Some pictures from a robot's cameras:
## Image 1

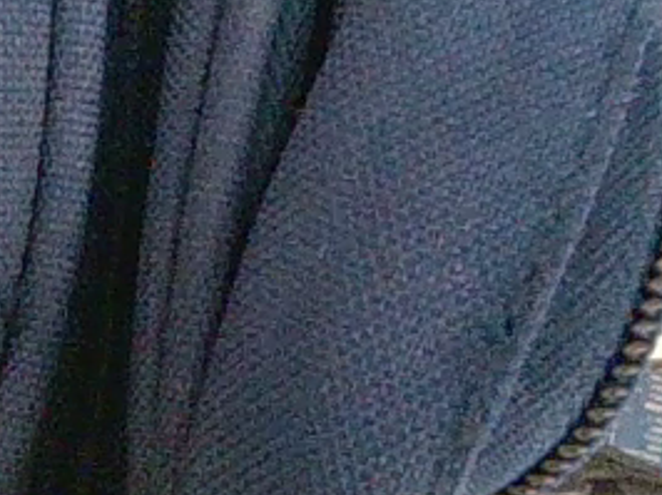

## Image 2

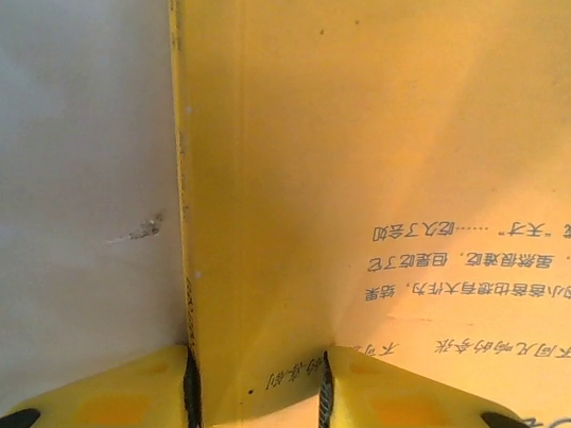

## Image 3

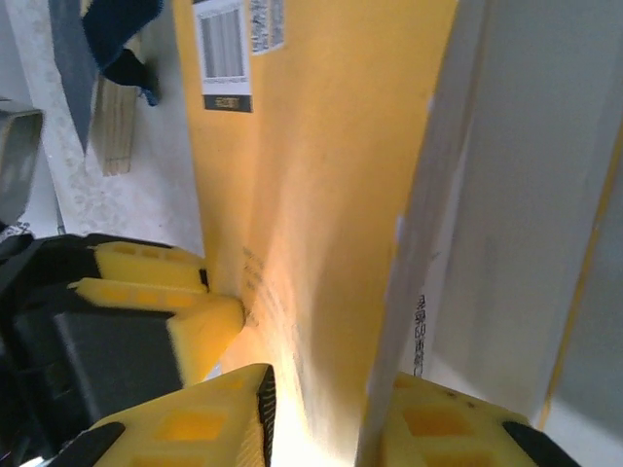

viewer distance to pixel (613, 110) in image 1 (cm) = 7
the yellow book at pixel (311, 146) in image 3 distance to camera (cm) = 8
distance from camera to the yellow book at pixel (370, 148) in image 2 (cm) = 7
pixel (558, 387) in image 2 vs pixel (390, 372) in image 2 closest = pixel (390, 372) in image 2
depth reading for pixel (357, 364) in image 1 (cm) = 7
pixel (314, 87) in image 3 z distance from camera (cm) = 8
